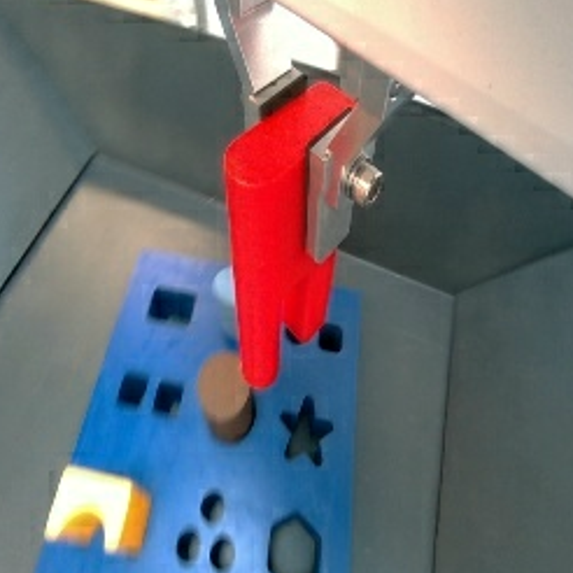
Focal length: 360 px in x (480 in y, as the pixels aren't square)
Could you estimate how far point (38, 213) is from the camera? A rough figure will do. approx. 44 cm
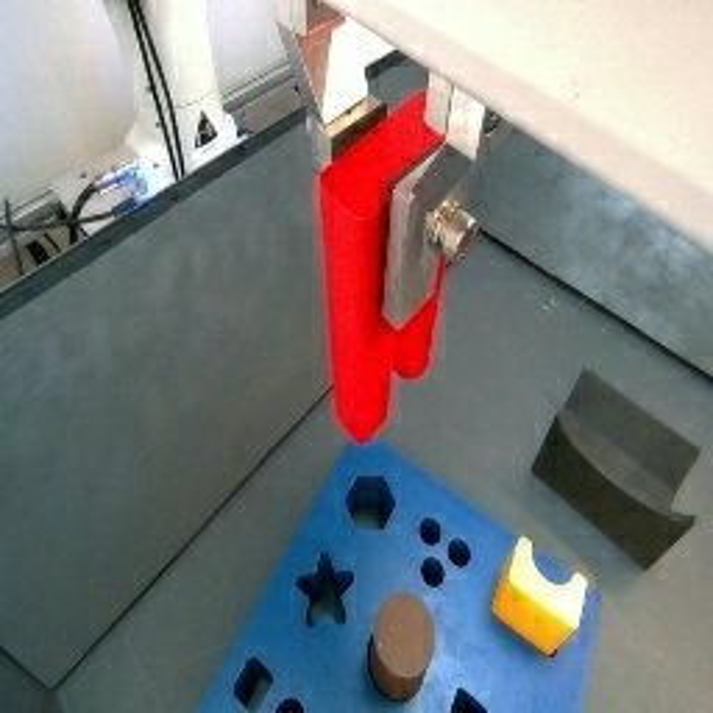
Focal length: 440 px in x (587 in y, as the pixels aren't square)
Could you estimate how far point (369, 377) is from the camera? A rough figure will do. approx. 17 cm
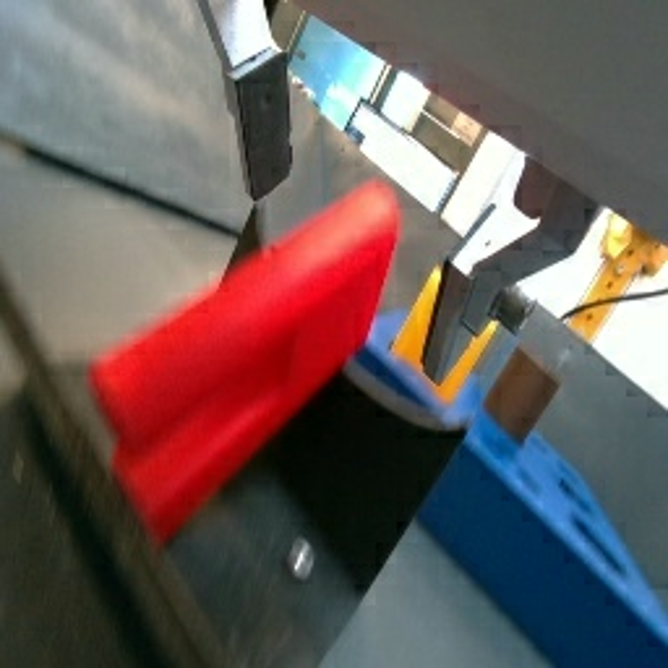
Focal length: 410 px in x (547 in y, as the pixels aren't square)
Could you estimate how far point (580, 293) is from the camera? A rough figure will do. approx. 58 cm
